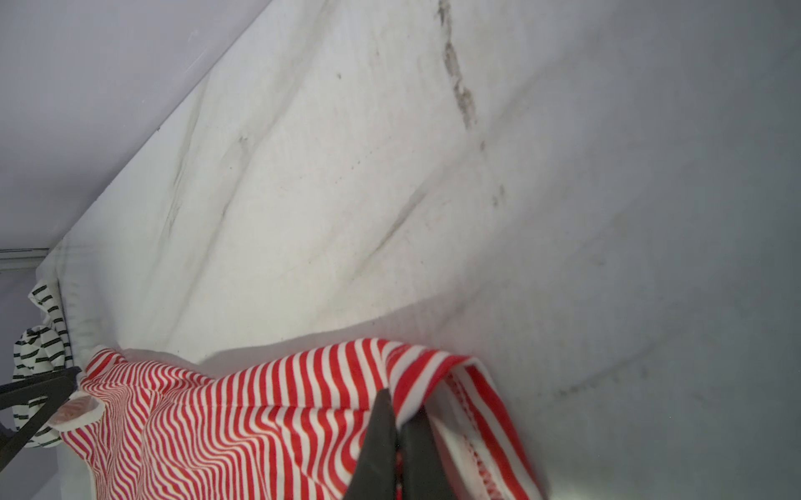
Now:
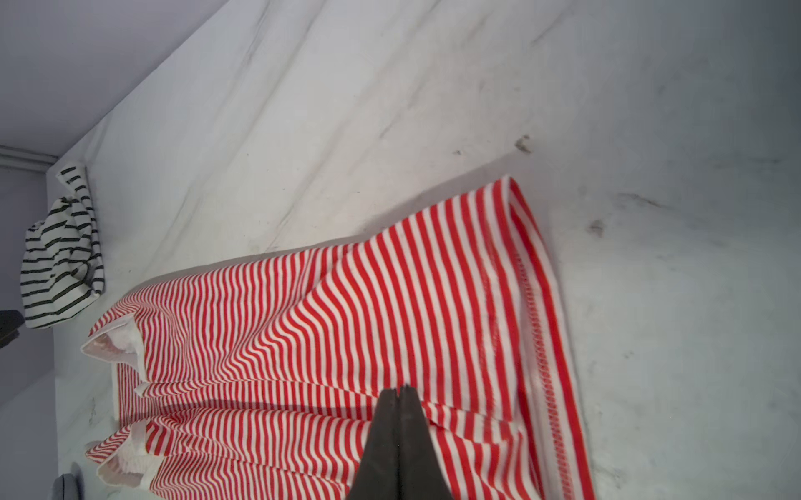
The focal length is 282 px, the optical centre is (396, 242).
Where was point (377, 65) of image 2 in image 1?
[309, 305]
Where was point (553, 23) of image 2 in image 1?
[604, 373]
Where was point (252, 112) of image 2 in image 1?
[179, 296]
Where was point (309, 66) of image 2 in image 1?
[230, 265]
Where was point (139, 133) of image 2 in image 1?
[91, 266]
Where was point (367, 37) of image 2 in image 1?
[293, 255]
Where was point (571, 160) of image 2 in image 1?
out of view
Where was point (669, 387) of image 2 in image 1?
out of view
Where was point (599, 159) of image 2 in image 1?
out of view
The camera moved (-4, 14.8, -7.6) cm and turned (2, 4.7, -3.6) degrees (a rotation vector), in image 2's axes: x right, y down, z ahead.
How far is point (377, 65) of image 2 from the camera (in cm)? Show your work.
Match in image 1: (309, 305)
Lens distortion: small, but non-square pixels can throw off triangulation
Depth ≈ 20.3 cm
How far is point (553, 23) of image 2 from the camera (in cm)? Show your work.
Match in image 1: (604, 373)
Lens distortion: small, but non-square pixels can throw off triangulation
Depth ≈ 15.2 cm
